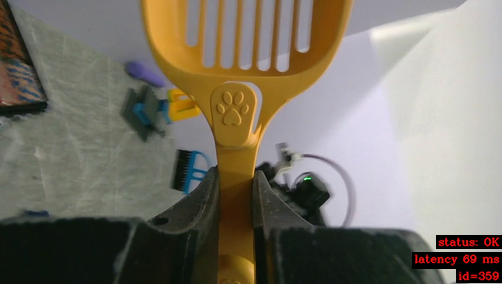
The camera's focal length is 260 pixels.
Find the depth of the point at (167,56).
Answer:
125 mm
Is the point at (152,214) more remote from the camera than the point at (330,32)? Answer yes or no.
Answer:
Yes
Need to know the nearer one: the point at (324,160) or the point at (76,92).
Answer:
The point at (76,92)
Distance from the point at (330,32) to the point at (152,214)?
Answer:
767 mm
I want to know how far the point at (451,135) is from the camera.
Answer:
997 mm
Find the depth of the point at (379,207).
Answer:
1011 mm
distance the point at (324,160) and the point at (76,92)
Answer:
837 mm
